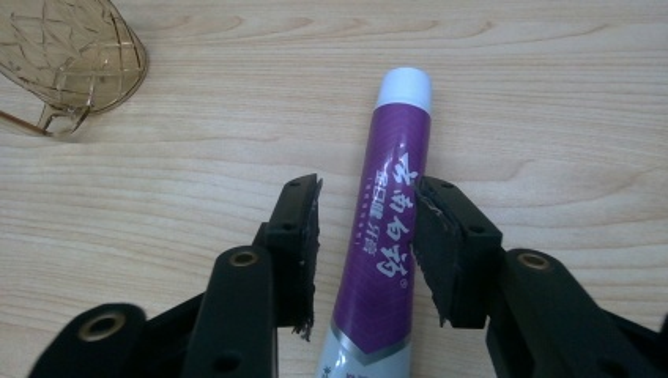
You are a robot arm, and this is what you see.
(1) Which is farther away in this picture, point (519, 331) or point (292, 19)? Tell me briefly.
Solution: Point (292, 19), by depth.
(2) Which is farther away in this picture, point (350, 265) or point (317, 270)? Tell me briefly.
Solution: Point (317, 270), by depth.
(3) At what distance from the camera does point (41, 277) appear? Tell me briefly.
Solution: About 18.0 centimeters.
(4) Estimate how far from the lens point (54, 323) is. Tell me briefly.
Solution: 17.0 centimeters from the camera.
(5) Checking: how far is point (152, 185) from my camera right now? Tell me briefly.
Solution: Estimated at 19.6 centimeters.
